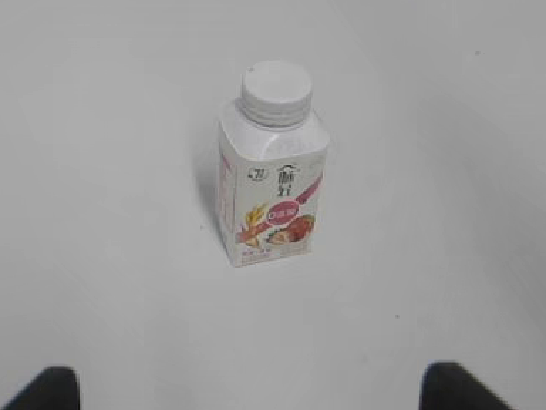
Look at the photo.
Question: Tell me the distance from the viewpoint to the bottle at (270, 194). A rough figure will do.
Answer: Somewhere near 36 centimetres.

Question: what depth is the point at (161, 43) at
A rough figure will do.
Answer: 59 centimetres, roughly.

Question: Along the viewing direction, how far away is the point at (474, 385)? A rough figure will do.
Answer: About 11 centimetres.

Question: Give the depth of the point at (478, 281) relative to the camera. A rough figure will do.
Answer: I'd say 44 centimetres.

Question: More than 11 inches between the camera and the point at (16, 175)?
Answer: yes

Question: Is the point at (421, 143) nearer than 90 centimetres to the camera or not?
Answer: yes

